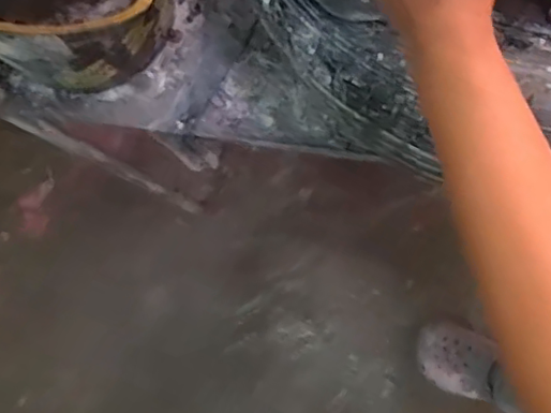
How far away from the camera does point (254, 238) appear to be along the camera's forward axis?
4.653ft

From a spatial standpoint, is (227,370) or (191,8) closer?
(191,8)

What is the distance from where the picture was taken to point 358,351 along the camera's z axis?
1.33 m

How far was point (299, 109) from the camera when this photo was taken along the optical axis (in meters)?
0.71

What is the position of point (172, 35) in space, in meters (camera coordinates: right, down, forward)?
(-0.114, -0.200, 0.777)

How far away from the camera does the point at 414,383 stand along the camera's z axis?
1.30 m

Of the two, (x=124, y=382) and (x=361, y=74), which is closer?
(x=361, y=74)

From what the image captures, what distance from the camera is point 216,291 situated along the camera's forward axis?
1.42 meters

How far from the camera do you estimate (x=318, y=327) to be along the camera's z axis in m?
1.37

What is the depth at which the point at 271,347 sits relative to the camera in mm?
1383

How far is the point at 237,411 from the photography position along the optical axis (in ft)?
4.45

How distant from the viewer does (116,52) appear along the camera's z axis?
28.14 inches

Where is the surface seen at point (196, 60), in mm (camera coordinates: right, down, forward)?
(-85, -169, 764)

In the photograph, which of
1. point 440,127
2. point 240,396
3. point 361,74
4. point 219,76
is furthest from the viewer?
point 240,396

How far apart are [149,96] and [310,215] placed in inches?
26.53

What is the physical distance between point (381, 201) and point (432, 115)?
3.288 feet

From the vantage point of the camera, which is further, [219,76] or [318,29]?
[219,76]

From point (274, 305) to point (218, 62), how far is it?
74.8cm

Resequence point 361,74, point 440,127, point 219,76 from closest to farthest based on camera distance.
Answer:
point 440,127 → point 361,74 → point 219,76

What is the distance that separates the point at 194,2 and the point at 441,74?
48.4cm

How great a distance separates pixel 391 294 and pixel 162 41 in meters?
0.77

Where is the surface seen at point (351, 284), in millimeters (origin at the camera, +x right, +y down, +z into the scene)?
(166, 166, 1364)

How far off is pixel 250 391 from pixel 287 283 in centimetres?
22.6
